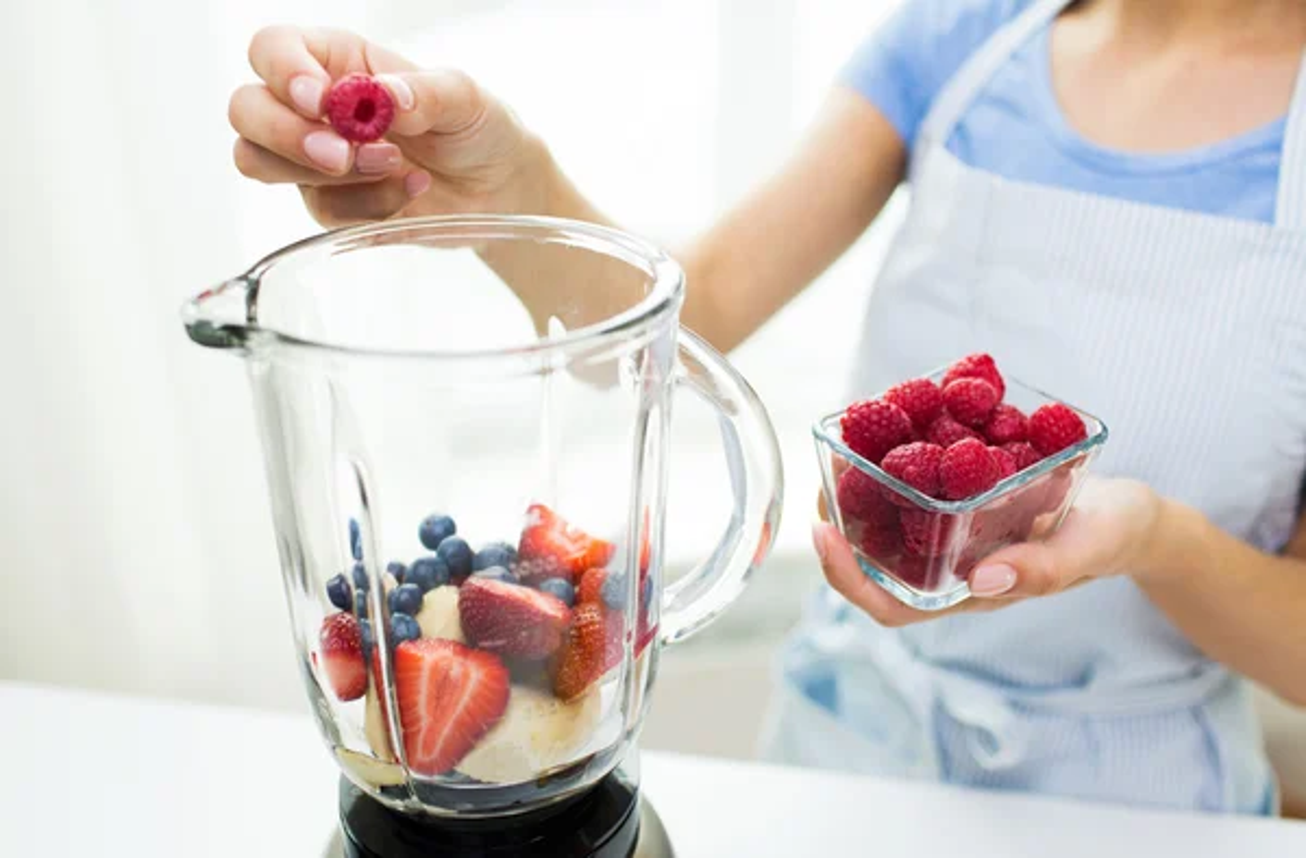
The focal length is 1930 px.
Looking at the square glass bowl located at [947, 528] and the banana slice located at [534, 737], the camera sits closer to the banana slice.
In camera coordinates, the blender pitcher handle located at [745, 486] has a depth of 0.57 m.
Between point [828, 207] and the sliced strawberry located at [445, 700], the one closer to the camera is the sliced strawberry located at [445, 700].
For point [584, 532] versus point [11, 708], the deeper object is point [11, 708].
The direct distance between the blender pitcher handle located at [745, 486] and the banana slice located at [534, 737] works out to 0.10 m.
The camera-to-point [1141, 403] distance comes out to 0.78 m.
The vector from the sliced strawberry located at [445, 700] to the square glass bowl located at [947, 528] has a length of 0.18 m.
